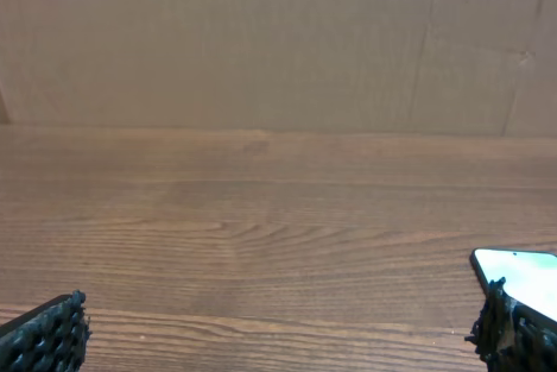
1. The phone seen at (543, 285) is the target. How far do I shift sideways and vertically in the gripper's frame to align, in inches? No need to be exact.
9 right / 6 down
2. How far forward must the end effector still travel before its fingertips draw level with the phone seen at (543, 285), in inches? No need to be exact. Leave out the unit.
7
